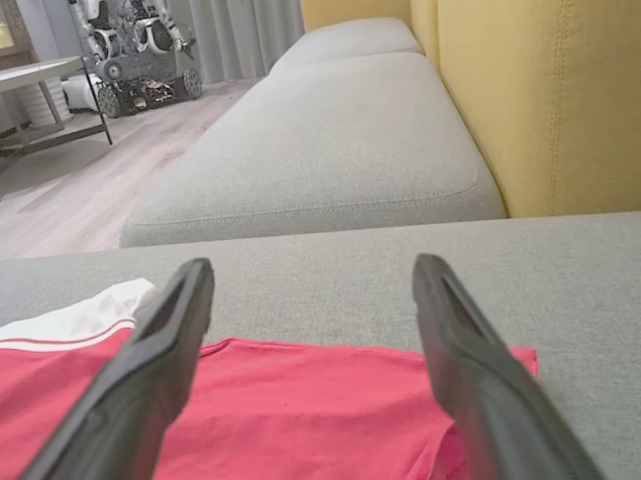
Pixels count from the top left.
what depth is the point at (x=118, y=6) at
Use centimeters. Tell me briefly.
The depth of the point at (x=118, y=6) is 356.1 cm.

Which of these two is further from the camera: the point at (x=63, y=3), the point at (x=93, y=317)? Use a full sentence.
When the point at (x=63, y=3) and the point at (x=93, y=317) are compared by camera distance, the farther is the point at (x=63, y=3).

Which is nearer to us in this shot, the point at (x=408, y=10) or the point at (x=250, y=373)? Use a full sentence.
Looking at the point at (x=408, y=10) and the point at (x=250, y=373), what sits nearer the lens is the point at (x=250, y=373).

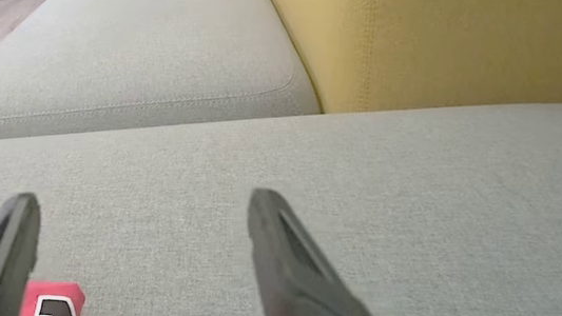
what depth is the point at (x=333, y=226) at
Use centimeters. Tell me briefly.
The depth of the point at (x=333, y=226) is 35.8 cm.

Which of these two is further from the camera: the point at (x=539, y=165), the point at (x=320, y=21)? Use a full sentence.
When the point at (x=539, y=165) and the point at (x=320, y=21) are compared by camera distance, the farther is the point at (x=320, y=21).

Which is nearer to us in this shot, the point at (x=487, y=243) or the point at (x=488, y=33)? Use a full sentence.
Looking at the point at (x=487, y=243) and the point at (x=488, y=33), what sits nearer the lens is the point at (x=487, y=243).

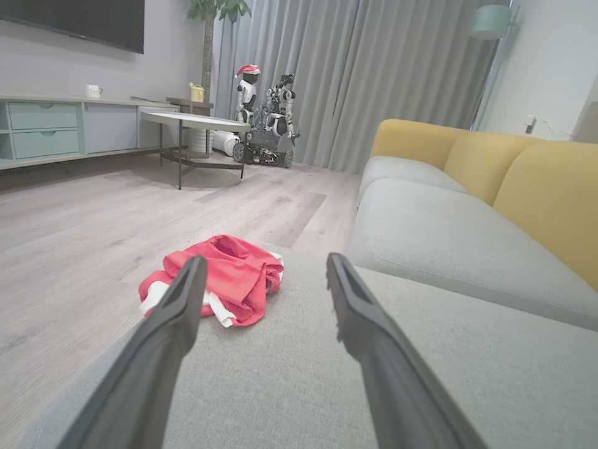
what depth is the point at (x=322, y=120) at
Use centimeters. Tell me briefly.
The depth of the point at (x=322, y=120) is 385.0 cm.

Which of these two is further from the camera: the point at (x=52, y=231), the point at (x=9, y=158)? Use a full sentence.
When the point at (x=52, y=231) and the point at (x=9, y=158) are compared by camera distance, the farther is the point at (x=9, y=158).

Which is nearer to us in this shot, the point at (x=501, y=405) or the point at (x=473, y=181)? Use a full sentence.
Looking at the point at (x=501, y=405) and the point at (x=473, y=181), what sits nearer the lens is the point at (x=501, y=405).

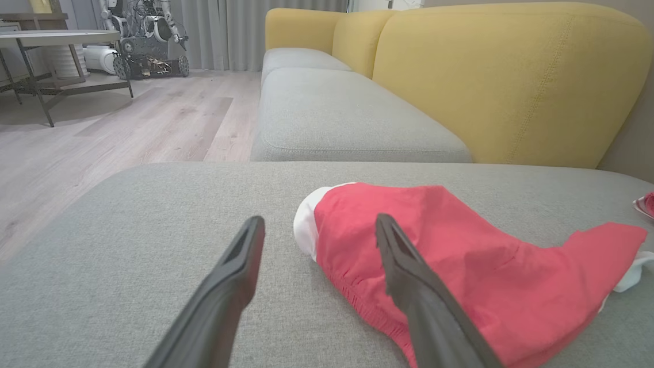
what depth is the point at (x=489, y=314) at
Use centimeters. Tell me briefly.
The depth of the point at (x=489, y=314) is 18.9 cm.

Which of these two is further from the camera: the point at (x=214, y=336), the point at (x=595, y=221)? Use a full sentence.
When the point at (x=214, y=336) and the point at (x=595, y=221) are compared by camera distance, the farther is the point at (x=595, y=221).

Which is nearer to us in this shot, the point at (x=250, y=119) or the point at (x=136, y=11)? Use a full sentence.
Looking at the point at (x=250, y=119) and the point at (x=136, y=11), what sits nearer the lens is the point at (x=250, y=119).

